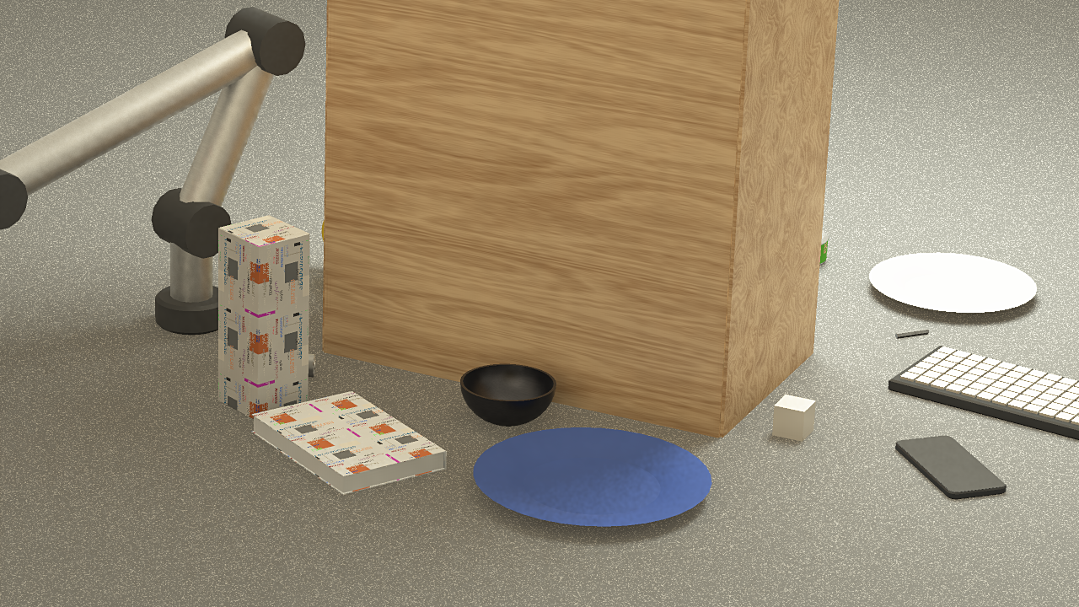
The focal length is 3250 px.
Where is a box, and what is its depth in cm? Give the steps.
Position in the image: (263, 314)
Opposite edges: (264, 217), (264, 410)
Apparent size = 410 - 217 = 193 px
Real size ≈ 21.0 cm
Distance = focal length × real size / apparent size = 3250 × 21.0 / 193 = 353.6 cm
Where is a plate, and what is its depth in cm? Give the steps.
Position in the image: (952, 282)
Opposite edges: (869, 276), (1036, 289)
Apparent size = √((1036 - 869)² + (289 - 276)²) = 168 px
Real size ≈ 20.3 cm
Distance = focal length × real size / apparent size = 3250 × 20.3 / 168 = 392.7 cm
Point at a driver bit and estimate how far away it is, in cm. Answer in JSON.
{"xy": [911, 333], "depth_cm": 382.8}
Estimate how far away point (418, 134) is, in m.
3.573
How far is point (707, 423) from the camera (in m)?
3.533
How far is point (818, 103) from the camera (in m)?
3.618
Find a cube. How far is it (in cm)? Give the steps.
Position in the image: (793, 417)
Opposite edges: (789, 438), (797, 397)
Apparent size = √((797 - 789)² + (438 - 397)²) = 42 px
Real size ≈ 4.6 cm
Distance = focal length × real size / apparent size = 3250 × 4.6 / 42 = 356.0 cm
